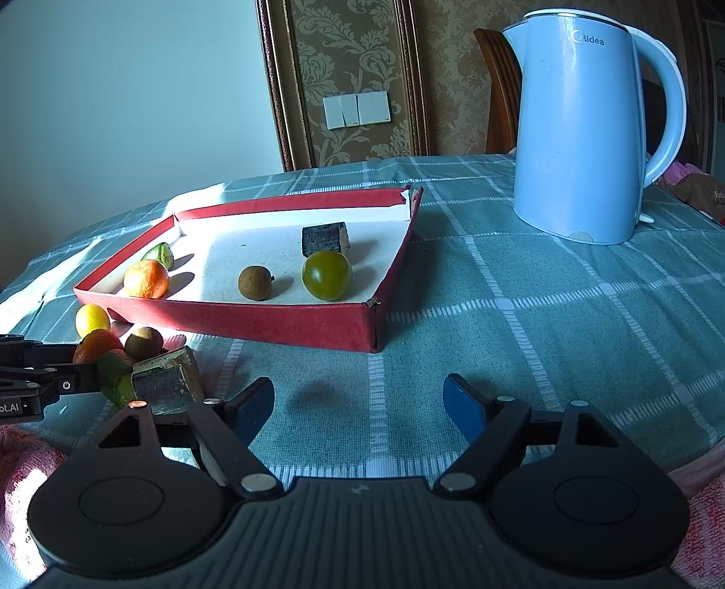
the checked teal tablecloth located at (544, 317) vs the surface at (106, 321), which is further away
the surface at (106, 321)
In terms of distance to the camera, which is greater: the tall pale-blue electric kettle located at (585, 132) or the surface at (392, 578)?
the tall pale-blue electric kettle located at (585, 132)
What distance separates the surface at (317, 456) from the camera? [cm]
about 14.2 centimetres
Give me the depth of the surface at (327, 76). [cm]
about 72.6 centimetres
